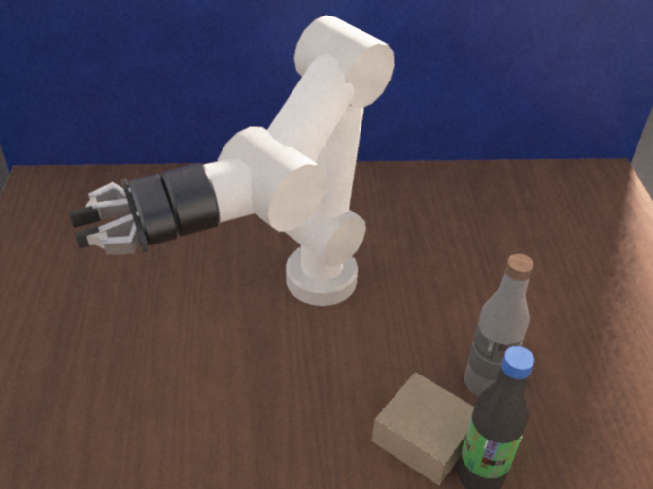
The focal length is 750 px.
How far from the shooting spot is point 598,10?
125.1 centimetres

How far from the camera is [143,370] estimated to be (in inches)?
41.31

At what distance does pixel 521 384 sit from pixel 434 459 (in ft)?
0.560

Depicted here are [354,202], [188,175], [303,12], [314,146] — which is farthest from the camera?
[354,202]

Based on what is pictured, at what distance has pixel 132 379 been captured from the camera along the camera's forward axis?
1.036 m

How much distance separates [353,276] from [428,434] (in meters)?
0.302

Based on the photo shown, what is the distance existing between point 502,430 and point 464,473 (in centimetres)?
11.9

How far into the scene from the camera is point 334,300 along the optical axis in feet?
3.758

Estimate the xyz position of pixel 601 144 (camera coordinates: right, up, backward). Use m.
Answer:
(0.520, 0.191, -1.439)

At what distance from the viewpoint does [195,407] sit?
1008 millimetres

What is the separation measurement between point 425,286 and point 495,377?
0.742 ft

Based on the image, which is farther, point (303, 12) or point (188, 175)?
point (303, 12)

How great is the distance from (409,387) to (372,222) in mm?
389

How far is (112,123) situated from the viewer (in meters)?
1.336

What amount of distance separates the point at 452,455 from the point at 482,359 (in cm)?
14.0

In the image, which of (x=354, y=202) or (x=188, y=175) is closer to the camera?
(x=188, y=175)

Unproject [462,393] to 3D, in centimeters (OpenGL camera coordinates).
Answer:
(18.7, -20.6, -104.2)

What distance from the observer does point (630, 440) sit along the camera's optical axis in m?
0.998

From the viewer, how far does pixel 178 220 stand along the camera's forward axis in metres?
0.783

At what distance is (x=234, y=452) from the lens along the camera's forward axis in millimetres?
959

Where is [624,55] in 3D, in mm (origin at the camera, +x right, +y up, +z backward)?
(514, 326, -1313)

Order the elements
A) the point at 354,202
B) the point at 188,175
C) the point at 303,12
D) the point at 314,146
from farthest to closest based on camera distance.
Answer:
the point at 354,202, the point at 303,12, the point at 314,146, the point at 188,175
